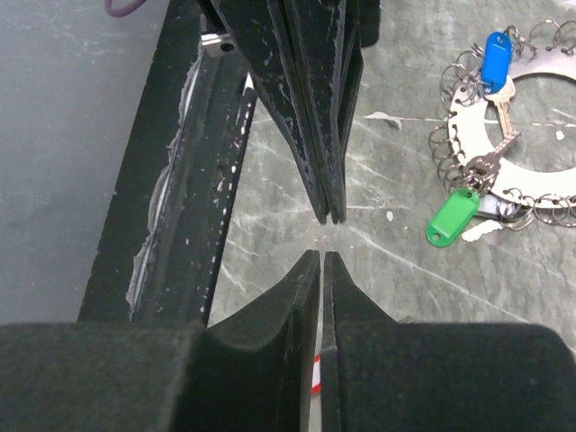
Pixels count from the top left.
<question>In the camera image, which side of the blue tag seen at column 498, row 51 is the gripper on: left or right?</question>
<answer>left</answer>
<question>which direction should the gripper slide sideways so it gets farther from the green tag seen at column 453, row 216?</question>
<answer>left</answer>
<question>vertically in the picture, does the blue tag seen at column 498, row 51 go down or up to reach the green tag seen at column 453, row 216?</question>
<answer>down</answer>
